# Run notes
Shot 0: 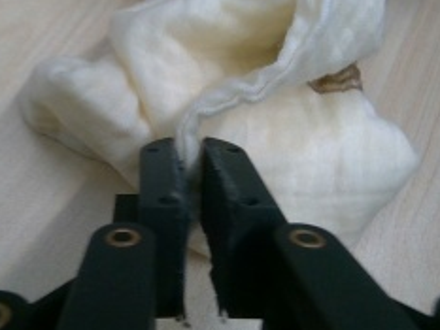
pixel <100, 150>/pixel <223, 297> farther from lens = pixel <100, 150>
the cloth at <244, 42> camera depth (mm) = 112
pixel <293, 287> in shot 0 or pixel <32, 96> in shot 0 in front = pixel <293, 287> in shot 0
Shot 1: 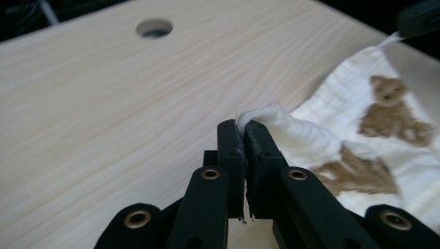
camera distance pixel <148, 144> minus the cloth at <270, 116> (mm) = 44
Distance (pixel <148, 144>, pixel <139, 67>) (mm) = 107
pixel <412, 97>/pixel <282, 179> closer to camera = pixel <282, 179>
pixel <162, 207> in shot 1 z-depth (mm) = 176
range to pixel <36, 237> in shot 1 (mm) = 160
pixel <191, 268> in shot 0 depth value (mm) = 107
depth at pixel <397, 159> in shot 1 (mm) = 197
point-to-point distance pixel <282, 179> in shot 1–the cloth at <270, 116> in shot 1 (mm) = 94
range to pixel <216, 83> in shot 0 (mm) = 112
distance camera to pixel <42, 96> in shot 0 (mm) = 102
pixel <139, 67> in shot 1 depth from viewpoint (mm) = 263
